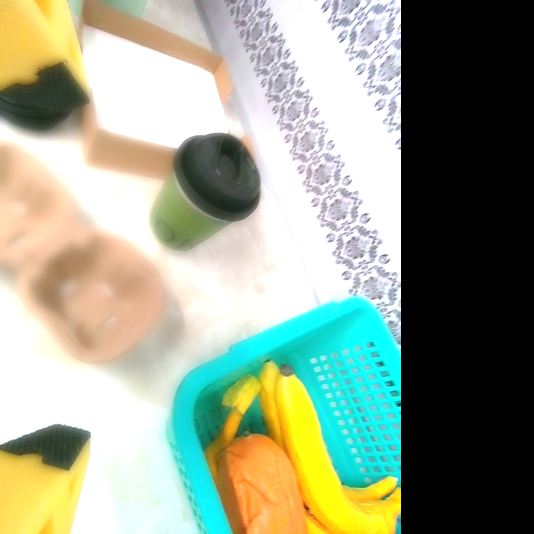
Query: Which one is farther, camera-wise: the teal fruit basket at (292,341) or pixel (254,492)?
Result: teal fruit basket at (292,341)
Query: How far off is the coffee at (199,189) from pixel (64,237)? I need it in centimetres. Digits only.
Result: 11.8
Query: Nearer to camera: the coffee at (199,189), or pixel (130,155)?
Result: coffee at (199,189)
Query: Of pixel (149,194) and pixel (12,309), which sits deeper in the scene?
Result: pixel (149,194)
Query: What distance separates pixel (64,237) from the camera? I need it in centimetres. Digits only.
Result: 27.2
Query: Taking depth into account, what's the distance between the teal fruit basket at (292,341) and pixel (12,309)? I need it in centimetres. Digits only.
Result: 23.4
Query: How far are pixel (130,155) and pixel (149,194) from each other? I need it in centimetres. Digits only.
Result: 5.2
